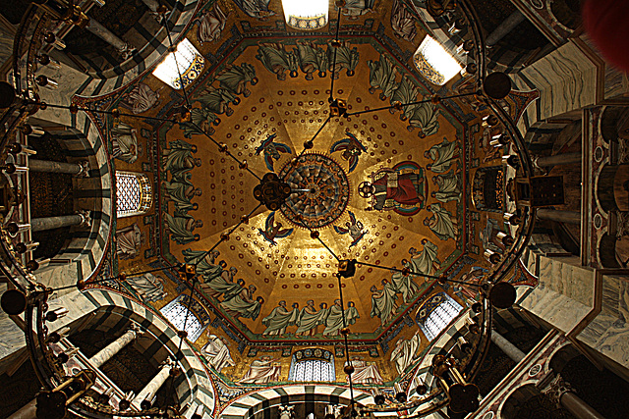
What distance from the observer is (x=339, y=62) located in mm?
11766

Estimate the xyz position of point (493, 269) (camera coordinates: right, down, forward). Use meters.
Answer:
(3.36, 1.12, 6.59)

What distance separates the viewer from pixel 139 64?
9250mm

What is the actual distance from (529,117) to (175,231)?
11.2 meters

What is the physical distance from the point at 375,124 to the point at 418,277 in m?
5.74

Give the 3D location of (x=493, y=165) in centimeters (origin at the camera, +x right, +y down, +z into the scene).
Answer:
(518, -128, 1016)

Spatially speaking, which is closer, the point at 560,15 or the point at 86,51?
the point at 560,15

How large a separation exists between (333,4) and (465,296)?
31.2ft

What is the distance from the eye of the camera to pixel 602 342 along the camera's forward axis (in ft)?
20.5

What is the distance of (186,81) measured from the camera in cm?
1120

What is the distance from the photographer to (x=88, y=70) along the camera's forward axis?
8.57 metres

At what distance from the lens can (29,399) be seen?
26.1ft

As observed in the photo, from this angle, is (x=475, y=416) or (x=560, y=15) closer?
(x=560, y=15)

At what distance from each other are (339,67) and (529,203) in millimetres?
7991

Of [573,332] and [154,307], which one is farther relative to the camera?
[154,307]

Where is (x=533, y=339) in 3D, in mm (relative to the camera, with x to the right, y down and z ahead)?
(5565, 3301, 8961)

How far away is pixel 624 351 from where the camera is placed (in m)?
5.89

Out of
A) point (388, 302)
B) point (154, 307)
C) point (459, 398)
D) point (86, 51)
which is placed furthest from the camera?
point (388, 302)

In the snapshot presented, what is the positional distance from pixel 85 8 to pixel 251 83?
5.73 m

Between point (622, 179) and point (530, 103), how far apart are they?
2.67 m

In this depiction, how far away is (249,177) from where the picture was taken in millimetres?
13484

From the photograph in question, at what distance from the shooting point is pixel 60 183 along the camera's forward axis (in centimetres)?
920

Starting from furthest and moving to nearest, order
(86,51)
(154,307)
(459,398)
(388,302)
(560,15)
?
(388,302) → (154,307) → (86,51) → (560,15) → (459,398)
